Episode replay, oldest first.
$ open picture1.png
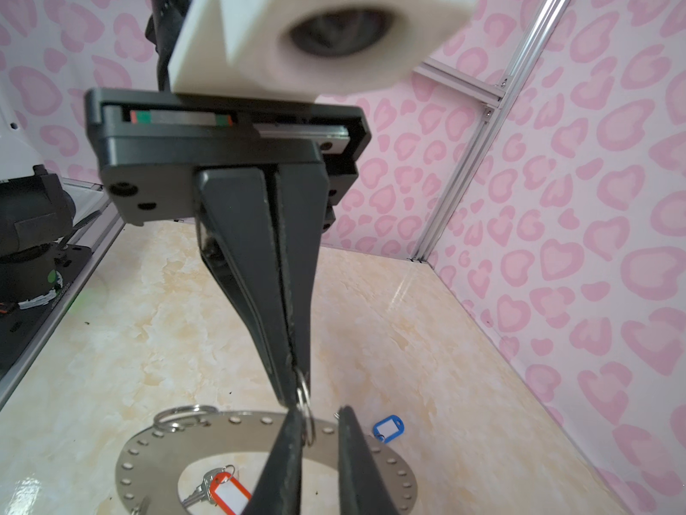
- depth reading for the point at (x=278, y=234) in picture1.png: 102 millimeters
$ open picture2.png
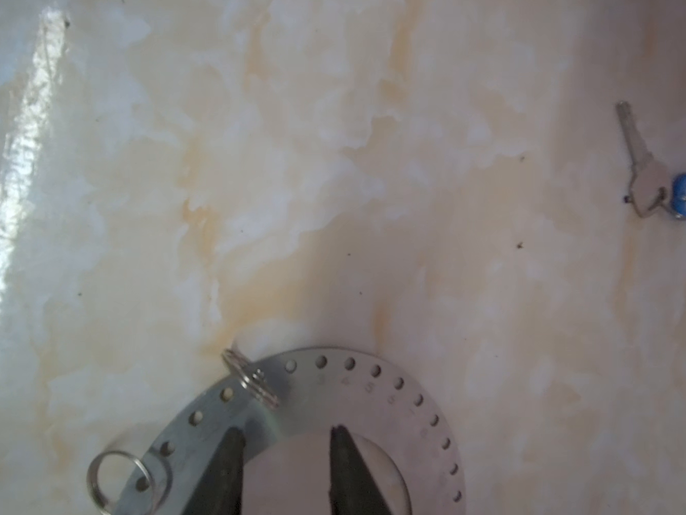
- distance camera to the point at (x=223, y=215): 107 millimeters
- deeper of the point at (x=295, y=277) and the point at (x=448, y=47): the point at (x=448, y=47)
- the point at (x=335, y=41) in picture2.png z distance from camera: 120 millimeters
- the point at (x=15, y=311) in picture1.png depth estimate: 295 millimeters
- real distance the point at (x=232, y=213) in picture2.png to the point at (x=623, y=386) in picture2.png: 204 millimeters
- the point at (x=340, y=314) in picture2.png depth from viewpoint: 128 millimeters
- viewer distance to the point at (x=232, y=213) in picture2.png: 109 millimeters
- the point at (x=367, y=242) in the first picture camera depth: 822 millimeters
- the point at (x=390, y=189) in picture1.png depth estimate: 754 millimeters
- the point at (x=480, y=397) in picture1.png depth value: 473 millimeters
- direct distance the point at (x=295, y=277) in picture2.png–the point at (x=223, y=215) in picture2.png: 32 millimeters
